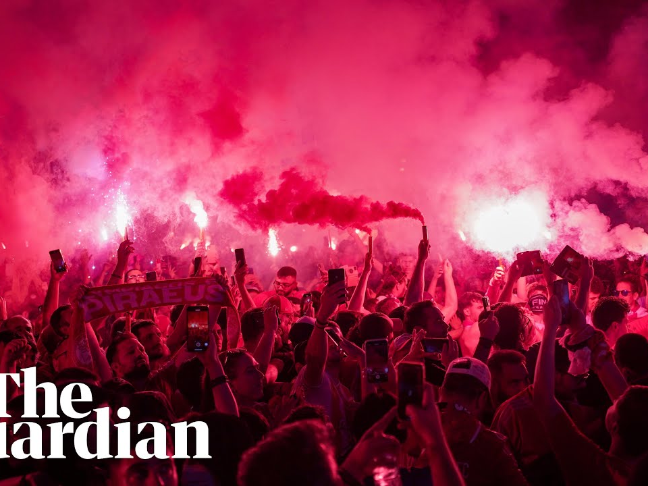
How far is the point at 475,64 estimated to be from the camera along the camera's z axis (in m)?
13.6

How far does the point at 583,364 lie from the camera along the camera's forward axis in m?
3.93

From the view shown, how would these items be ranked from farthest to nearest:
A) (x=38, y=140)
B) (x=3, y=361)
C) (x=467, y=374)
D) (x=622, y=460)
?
(x=38, y=140), (x=3, y=361), (x=467, y=374), (x=622, y=460)

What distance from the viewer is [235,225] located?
76.0 feet

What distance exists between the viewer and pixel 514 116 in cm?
1303

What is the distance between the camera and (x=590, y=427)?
13.2 ft

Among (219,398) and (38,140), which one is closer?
(219,398)

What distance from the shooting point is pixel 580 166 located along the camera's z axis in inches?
481

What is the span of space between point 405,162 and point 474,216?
98.2 inches

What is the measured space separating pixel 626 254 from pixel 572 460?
10924 millimetres

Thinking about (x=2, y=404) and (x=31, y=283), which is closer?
(x=2, y=404)

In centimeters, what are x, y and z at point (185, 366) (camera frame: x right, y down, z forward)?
(-99, 89, 473)

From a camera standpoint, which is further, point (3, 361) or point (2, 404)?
point (3, 361)

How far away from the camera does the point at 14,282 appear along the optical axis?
1288cm

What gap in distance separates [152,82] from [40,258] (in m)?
4.72

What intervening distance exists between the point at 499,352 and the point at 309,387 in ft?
4.38

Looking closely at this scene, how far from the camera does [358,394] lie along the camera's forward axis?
201 inches

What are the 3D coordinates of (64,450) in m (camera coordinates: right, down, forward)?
(-1.23, 0.98, 3.11)

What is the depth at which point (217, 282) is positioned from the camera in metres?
4.90

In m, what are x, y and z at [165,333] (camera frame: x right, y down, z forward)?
(-2.05, 1.18, 8.52)

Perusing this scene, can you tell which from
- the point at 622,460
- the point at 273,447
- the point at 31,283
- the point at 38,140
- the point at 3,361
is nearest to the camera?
the point at 273,447

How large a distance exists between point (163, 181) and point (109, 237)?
3807 millimetres

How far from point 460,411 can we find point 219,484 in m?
1.28
